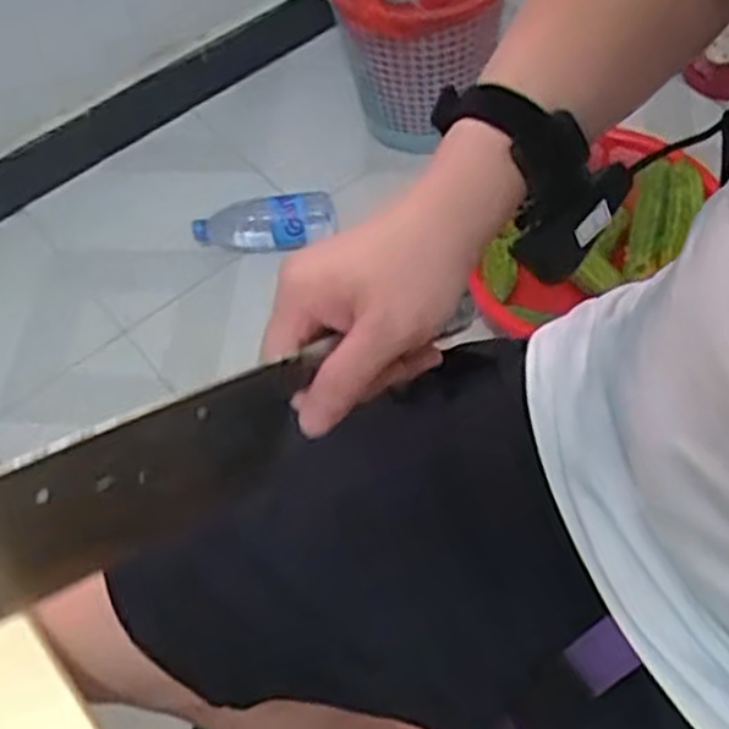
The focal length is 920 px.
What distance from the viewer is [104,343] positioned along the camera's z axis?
118.8 cm

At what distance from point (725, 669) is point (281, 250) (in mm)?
906

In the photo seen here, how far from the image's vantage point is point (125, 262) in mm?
1273

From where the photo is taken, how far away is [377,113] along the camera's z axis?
1.24m

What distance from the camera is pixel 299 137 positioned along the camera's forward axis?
149.4cm

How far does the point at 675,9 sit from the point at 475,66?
0.78 meters

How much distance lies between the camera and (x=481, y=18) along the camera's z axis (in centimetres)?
110.1

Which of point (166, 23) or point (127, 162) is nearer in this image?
point (166, 23)

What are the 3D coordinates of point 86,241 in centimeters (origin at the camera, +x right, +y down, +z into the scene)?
(-38.4, -17.1, 128.8)

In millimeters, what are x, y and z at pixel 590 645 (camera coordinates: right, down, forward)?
(105, 130, 428)

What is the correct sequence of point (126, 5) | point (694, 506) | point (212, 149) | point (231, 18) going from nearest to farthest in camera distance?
point (694, 506), point (126, 5), point (231, 18), point (212, 149)

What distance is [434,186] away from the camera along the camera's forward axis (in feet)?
1.37

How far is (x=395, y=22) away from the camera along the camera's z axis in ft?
3.50

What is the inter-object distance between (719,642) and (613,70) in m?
0.27

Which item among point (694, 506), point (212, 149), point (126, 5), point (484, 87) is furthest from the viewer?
point (212, 149)

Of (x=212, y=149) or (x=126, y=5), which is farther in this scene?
(x=212, y=149)

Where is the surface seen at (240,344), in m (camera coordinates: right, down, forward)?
(-0.163, -0.027, 1.221)

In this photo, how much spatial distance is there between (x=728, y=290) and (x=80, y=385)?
0.94 metres

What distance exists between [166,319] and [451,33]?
1.689 ft

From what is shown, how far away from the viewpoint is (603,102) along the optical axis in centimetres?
43.6

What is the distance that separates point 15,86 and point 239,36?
1.040 feet

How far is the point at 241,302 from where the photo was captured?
4.042 feet
